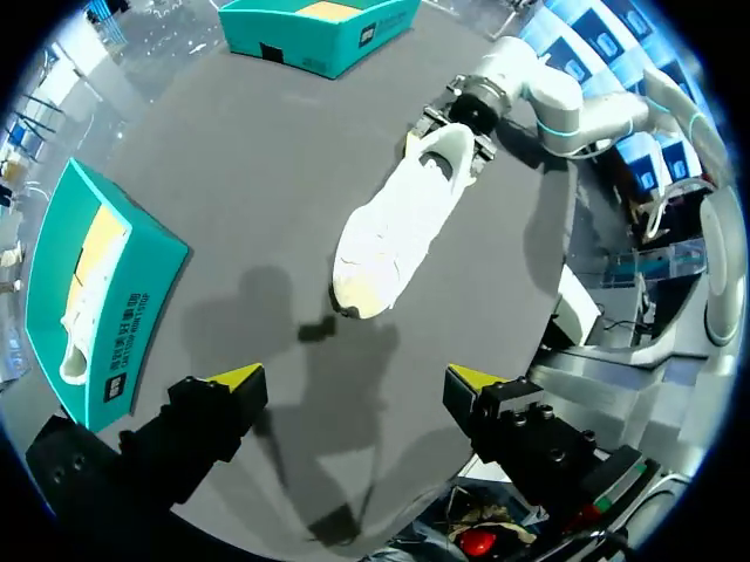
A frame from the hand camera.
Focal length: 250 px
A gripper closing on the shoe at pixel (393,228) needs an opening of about 9.1 cm.
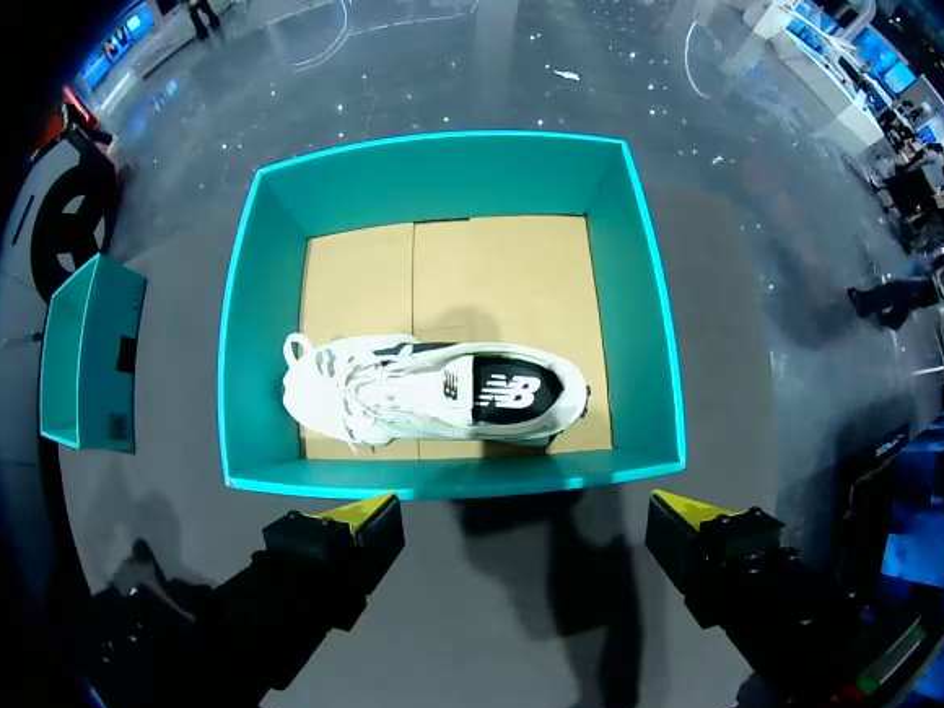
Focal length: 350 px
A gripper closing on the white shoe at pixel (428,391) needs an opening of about 7.6 cm.
